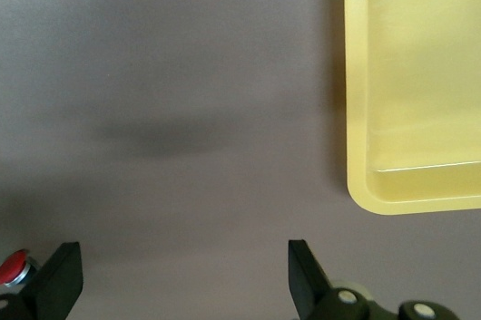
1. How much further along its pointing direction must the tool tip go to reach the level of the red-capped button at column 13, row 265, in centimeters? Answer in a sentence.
Measured along the approach axis, the fingertips are short of the red-capped button at column 13, row 265 by 19.8 centimeters.
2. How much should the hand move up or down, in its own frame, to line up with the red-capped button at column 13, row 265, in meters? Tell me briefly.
Move 0.120 meters down.
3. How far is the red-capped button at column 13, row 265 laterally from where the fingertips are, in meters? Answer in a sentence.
The side offset from the fingertips to the red-capped button at column 13, row 265 works out to 0.196 meters left.
